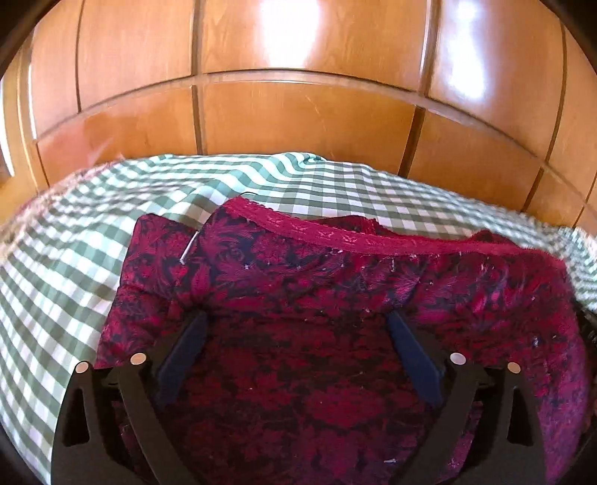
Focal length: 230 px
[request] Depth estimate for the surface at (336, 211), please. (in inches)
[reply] 8.7 inches
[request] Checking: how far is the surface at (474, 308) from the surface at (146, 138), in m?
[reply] 0.582 metres
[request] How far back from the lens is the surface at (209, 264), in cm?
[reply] 11.8 centimetres
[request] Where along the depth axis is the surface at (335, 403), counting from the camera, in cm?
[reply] 7.9 centimetres
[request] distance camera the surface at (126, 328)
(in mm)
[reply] 92 millimetres
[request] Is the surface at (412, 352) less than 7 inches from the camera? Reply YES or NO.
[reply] YES
